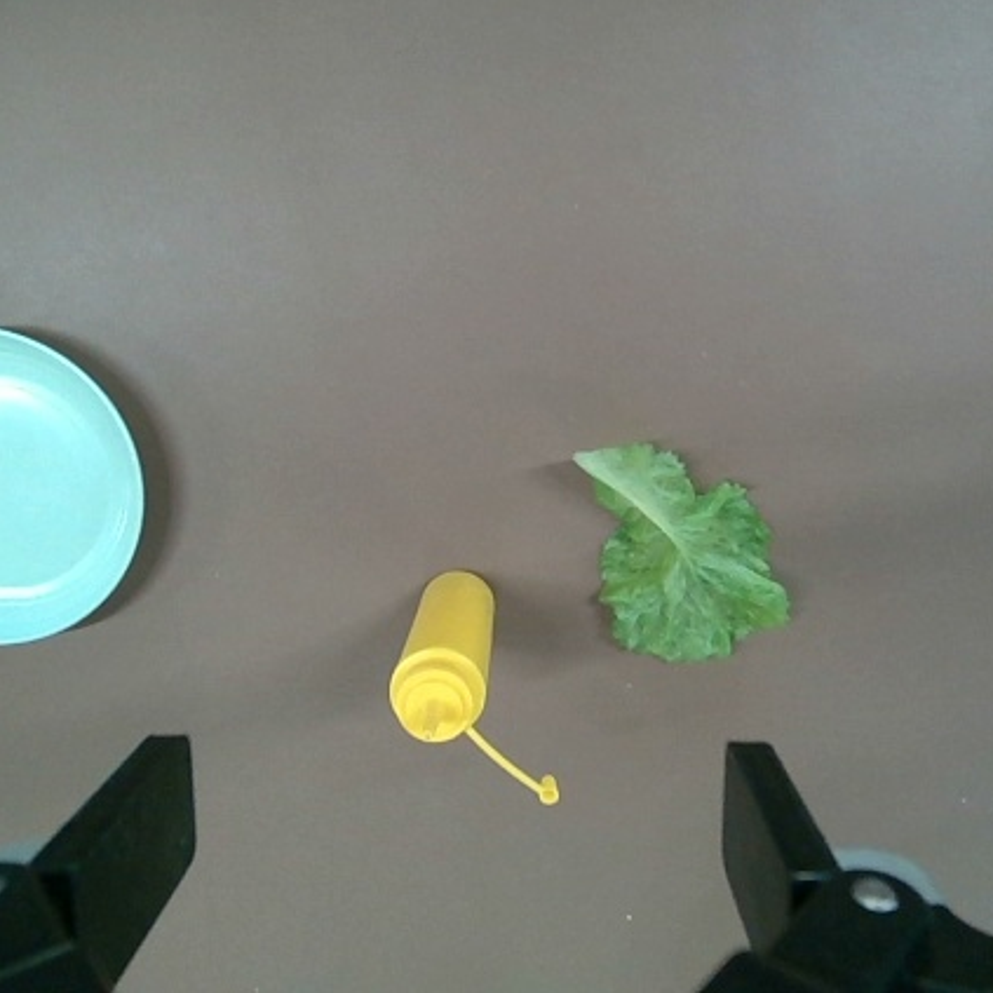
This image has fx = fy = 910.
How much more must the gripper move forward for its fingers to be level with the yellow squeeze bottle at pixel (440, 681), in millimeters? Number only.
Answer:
267
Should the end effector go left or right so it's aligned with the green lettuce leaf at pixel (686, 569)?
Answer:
right
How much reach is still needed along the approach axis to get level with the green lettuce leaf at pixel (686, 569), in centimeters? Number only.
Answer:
39.2
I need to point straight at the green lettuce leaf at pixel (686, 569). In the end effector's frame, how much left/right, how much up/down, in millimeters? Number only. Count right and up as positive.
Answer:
113, -70
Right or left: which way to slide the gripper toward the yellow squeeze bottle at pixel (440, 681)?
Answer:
left
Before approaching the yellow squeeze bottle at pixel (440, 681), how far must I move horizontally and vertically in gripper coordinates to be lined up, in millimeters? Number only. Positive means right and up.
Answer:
-29, -92
